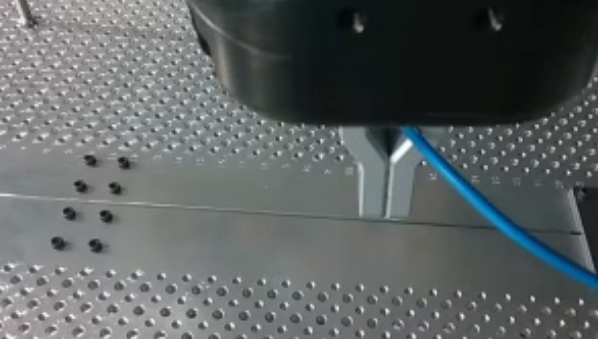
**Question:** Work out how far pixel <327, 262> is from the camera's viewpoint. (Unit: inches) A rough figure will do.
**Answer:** 20 inches

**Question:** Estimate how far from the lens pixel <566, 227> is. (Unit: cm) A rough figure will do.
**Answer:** 54 centimeters

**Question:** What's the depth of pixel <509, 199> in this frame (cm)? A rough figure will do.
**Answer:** 56 centimeters

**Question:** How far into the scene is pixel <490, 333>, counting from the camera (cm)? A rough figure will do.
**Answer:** 48 centimeters

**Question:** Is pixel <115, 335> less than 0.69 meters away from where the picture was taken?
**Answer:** yes

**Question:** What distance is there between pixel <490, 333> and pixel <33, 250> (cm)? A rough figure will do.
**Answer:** 37 centimeters

